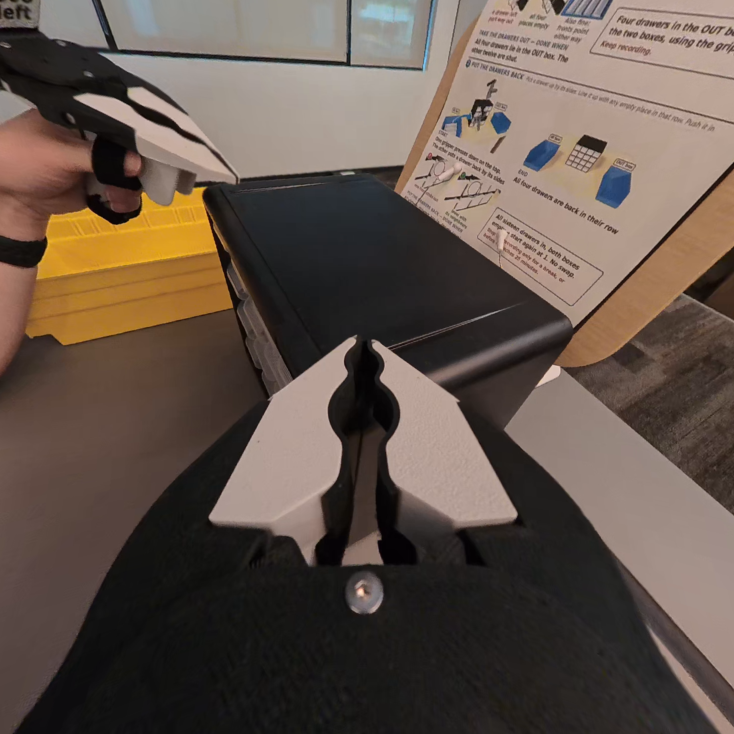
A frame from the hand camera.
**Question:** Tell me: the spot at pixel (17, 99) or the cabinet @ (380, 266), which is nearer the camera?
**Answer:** cabinet @ (380, 266)

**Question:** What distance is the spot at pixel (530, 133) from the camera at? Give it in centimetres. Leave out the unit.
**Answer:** 29.5

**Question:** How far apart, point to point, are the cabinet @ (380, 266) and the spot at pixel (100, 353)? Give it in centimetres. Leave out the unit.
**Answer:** 41.0

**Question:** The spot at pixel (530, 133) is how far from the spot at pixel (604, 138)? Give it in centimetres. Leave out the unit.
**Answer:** 6.8

